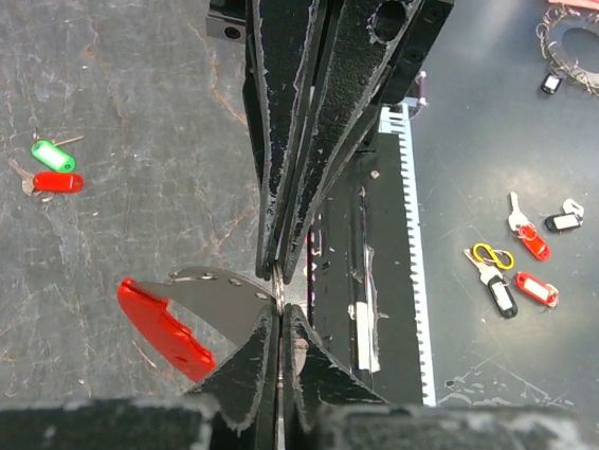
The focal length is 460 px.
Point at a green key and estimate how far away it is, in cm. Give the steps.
Location: (47, 153)
Edges: (34, 144), (72, 170)
Span in the image = sqrt((72 - 34)**2 + (170 - 144)**2) = 46 px
Actual span ~ 5.0 cm
Depth = focal length * actual span / span in the image = 460 * 5.0 / 46 = 50.0 cm
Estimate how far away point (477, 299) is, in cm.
50.8
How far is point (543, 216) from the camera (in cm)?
56.1
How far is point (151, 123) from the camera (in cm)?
52.0
